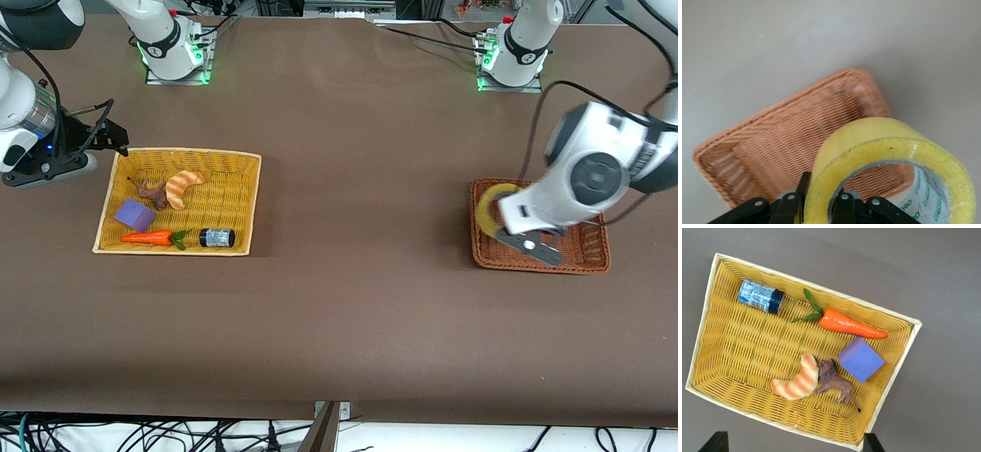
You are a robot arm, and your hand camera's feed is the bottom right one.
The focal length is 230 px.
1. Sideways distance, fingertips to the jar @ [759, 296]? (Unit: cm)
Left: 8.5 centimeters.
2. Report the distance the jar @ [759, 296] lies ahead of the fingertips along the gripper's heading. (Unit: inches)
About 11.0 inches.
